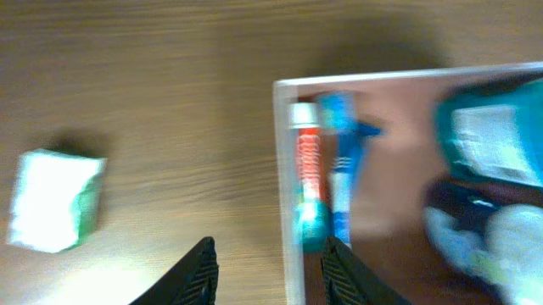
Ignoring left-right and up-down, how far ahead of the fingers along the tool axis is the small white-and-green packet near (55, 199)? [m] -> 0.139 meters.
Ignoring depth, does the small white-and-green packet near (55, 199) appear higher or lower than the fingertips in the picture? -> Higher.
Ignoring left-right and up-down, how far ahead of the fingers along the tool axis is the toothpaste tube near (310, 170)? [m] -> 0.162 meters.
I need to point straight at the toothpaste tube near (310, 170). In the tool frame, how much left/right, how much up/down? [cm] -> Right 3.7 centimeters and down 6.1 centimeters.
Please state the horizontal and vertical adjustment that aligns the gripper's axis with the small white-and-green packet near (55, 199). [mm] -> Left 202 millimeters and down 79 millimeters.
